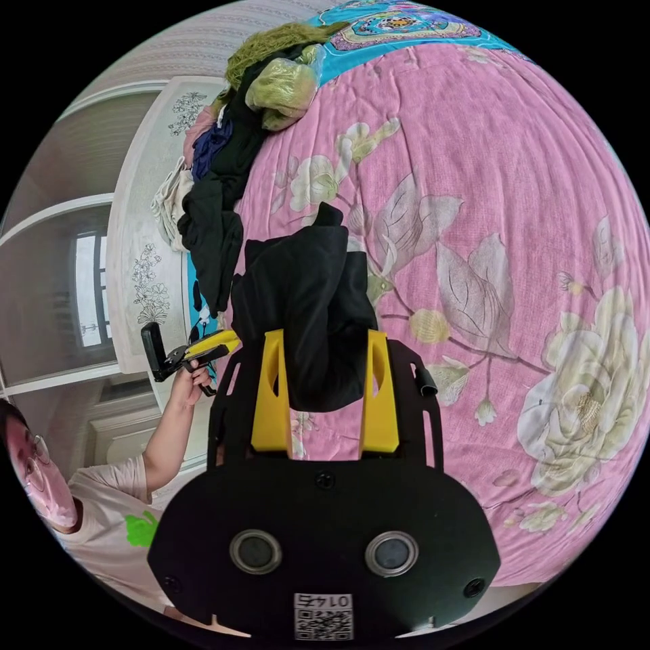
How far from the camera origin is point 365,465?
0.156 ft

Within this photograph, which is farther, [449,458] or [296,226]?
[296,226]

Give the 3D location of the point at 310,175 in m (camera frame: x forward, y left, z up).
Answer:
(0.238, 0.025, 0.244)

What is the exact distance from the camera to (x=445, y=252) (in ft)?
0.514

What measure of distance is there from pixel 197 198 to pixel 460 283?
625mm

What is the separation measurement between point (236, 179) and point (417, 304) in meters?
0.512

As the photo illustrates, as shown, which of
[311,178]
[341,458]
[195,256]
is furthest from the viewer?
[195,256]

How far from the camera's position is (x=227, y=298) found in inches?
21.95

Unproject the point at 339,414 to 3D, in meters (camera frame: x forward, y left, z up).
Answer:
(0.285, -0.021, -0.134)

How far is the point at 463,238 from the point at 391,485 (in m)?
0.198

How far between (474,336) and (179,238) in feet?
3.316

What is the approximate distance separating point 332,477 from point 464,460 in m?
0.232

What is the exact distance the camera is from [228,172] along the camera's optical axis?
35.0 cm

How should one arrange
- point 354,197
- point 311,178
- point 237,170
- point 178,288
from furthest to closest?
point 178,288 → point 237,170 → point 311,178 → point 354,197

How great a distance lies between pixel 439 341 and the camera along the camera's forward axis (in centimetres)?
17.9

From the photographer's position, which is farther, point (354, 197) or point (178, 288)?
point (178, 288)

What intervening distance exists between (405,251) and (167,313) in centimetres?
136.6

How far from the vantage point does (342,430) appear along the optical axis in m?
0.287

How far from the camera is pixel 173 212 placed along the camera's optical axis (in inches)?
23.47

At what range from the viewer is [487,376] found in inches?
5.81

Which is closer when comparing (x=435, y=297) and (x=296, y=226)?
(x=435, y=297)

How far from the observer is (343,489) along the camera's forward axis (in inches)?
1.63

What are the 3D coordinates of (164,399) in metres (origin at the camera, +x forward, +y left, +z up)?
(1.170, 1.345, -0.570)
